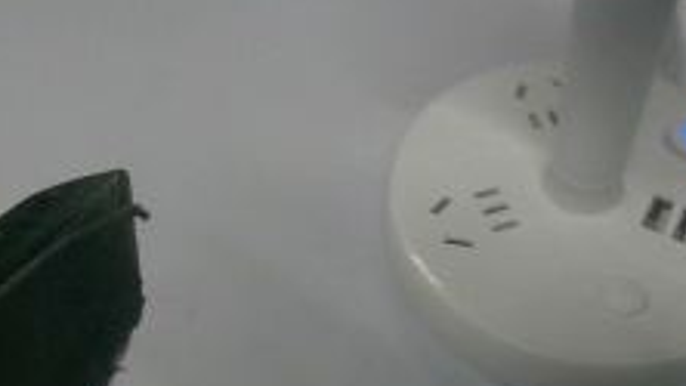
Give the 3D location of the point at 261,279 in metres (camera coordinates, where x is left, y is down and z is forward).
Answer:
(0.026, 0.028, 0.221)

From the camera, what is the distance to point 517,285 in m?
0.176

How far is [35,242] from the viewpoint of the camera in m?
0.071

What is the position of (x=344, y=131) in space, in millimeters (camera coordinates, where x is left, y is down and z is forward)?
(-1, -24, 259)

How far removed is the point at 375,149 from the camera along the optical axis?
0.825 ft

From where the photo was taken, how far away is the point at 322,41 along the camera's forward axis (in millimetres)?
294

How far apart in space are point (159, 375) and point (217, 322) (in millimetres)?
22

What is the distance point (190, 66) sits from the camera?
290 mm

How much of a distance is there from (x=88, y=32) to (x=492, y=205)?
213mm

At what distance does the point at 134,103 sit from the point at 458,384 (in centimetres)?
17.3

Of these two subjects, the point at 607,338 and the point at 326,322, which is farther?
the point at 326,322

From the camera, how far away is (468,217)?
19.1 cm

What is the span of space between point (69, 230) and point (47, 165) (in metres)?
0.204

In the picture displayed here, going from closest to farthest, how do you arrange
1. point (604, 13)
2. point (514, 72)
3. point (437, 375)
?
point (604, 13) < point (437, 375) < point (514, 72)

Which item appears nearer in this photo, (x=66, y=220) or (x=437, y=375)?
(x=66, y=220)

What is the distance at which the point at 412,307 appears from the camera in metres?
0.209

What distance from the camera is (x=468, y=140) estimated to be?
210 mm

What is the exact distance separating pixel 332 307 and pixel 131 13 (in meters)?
0.186

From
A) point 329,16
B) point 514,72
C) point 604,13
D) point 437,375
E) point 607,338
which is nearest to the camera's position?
point 604,13

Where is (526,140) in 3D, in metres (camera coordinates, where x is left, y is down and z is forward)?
(-0.058, -0.017, 0.207)

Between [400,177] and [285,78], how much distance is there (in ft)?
0.317

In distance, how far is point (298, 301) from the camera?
0.215 m

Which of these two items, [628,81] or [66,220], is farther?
[628,81]
